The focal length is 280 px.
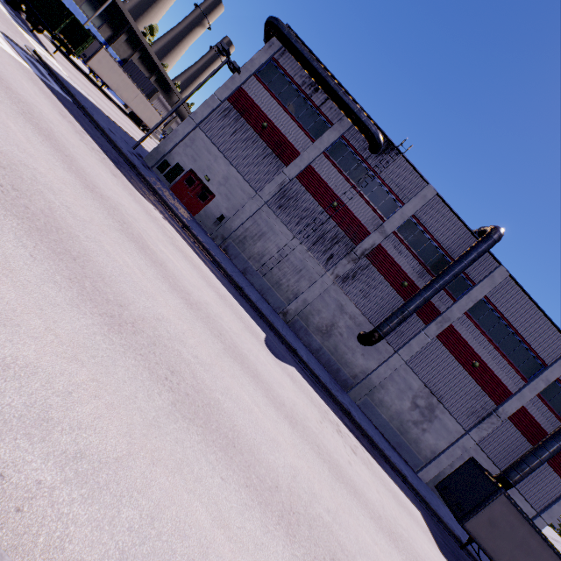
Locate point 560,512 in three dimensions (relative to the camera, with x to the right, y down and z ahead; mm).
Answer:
(20764, 17190, 20797)

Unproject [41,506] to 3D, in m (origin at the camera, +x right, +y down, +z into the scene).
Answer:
(-2.23, 2.10, 2.61)

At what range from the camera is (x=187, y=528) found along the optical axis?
362 cm

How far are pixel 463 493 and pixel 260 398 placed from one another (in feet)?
48.2

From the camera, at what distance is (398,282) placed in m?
21.2

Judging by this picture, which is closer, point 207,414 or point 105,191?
point 207,414

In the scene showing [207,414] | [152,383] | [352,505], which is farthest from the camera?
[352,505]

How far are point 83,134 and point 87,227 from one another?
970cm

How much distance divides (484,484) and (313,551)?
1480 centimetres

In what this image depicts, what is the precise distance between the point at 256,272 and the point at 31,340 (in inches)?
715

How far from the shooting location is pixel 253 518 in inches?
185

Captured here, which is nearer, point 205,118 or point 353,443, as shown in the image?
point 353,443

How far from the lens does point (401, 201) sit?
21.1m

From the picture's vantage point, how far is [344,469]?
9898 mm

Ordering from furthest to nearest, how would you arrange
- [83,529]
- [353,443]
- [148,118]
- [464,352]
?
[148,118]
[464,352]
[353,443]
[83,529]

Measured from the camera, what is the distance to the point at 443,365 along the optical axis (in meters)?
21.2

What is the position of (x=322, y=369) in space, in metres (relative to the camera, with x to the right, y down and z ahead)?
(2.96, 6.33, 19.95)

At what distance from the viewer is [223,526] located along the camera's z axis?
13.4ft

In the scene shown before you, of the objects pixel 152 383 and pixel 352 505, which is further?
pixel 352 505

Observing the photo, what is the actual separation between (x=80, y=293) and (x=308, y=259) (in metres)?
17.5

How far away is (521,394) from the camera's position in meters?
20.8

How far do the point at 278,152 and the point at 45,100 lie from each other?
13.8 m

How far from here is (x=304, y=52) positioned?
781 inches
